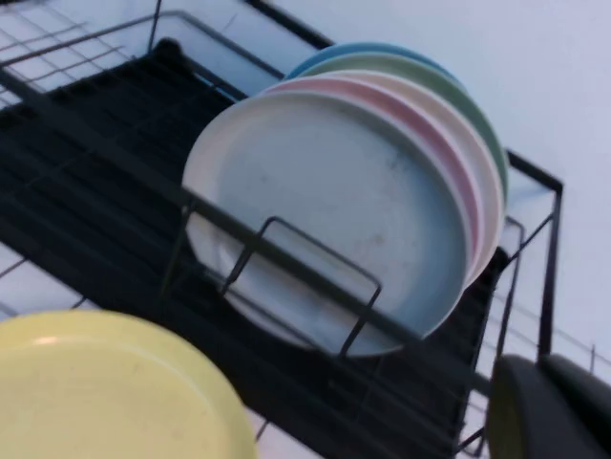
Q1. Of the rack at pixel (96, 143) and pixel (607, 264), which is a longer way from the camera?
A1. pixel (607, 264)

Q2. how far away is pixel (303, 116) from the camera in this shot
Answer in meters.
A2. 0.337 meters

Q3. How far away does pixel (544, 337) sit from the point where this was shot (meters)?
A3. 0.352 meters

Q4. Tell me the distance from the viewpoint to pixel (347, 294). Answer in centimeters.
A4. 30.8 centimeters

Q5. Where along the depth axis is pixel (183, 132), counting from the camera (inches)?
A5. 21.8 inches

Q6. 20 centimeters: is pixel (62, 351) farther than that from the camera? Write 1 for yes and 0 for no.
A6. 1

